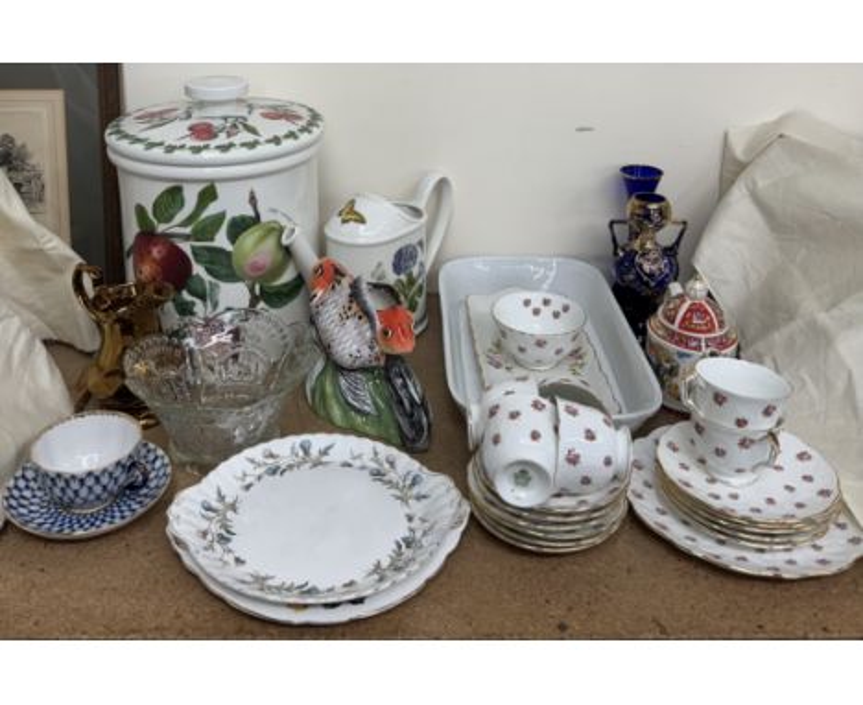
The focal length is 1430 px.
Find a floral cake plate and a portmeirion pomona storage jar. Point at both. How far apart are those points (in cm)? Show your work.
Floral cake plate: pixel (316, 519), depth ≈ 129.0 cm
Portmeirion pomona storage jar: pixel (218, 196), depth ≈ 139.3 cm
Offset across the image ≈ 31.9 cm
Depth offset = 139.3 − 129.0 = 10.3 cm
Distance = √(offset across the image² + depth offset²) = √(31.9² + 10.3²) = 33.5 cm
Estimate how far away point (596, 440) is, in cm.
122.5
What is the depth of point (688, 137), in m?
1.599
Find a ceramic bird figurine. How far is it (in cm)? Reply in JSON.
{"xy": [362, 353], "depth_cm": 136.9}
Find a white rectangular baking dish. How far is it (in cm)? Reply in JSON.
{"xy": [557, 281], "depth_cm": 164.0}
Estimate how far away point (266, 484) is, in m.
1.324
